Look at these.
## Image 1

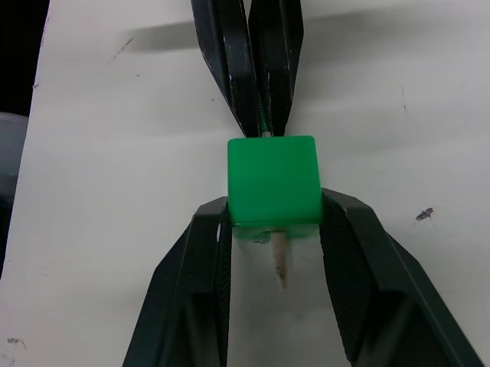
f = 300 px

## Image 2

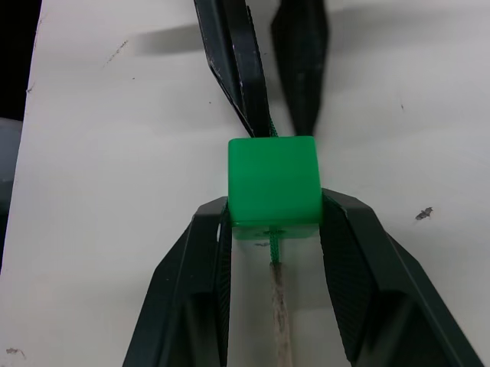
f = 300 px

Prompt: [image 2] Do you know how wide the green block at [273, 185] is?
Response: 2.6 cm

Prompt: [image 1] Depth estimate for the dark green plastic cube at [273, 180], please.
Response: 8.6 cm

